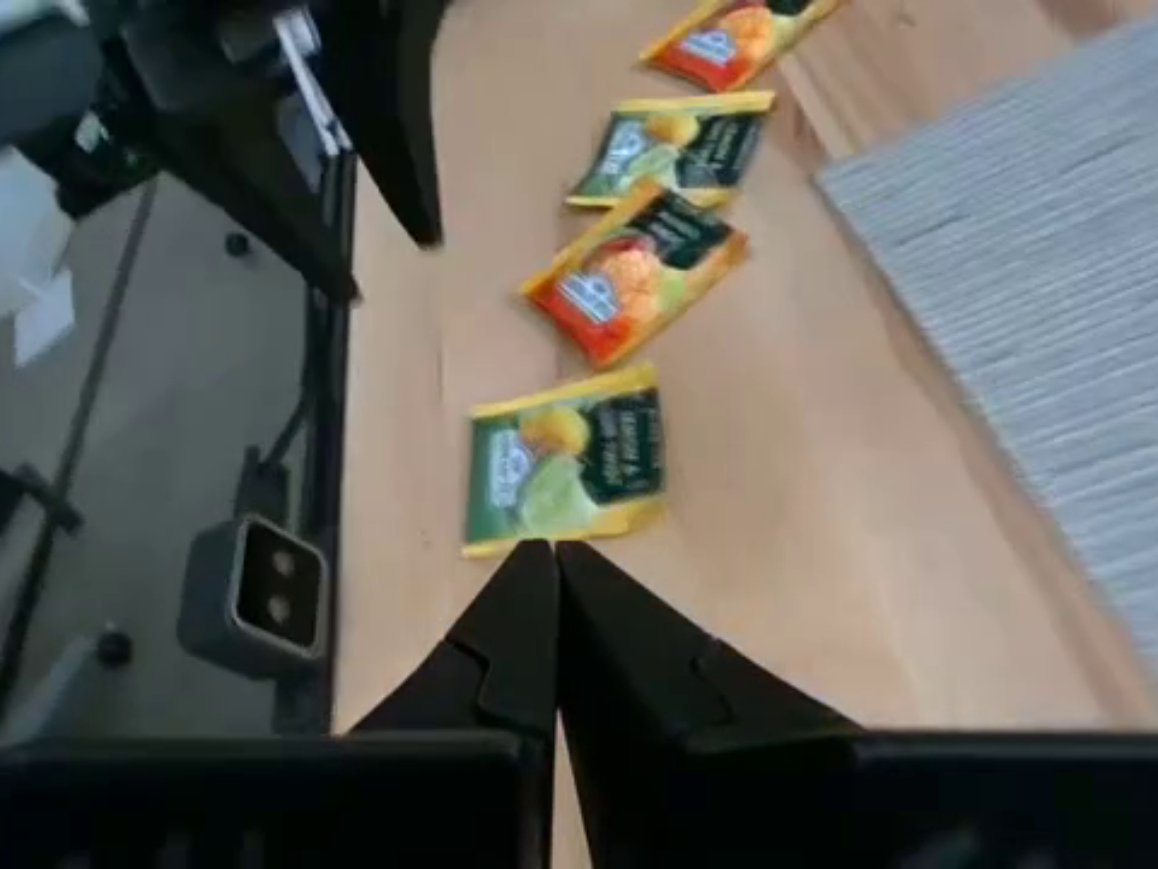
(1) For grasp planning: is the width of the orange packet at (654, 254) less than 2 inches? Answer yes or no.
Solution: no
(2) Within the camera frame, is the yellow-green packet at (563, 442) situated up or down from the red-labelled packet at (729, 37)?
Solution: down
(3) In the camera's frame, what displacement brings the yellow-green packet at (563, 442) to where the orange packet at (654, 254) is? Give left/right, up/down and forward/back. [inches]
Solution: right by 1.6 inches, up by 3.0 inches, forward by 1.0 inches
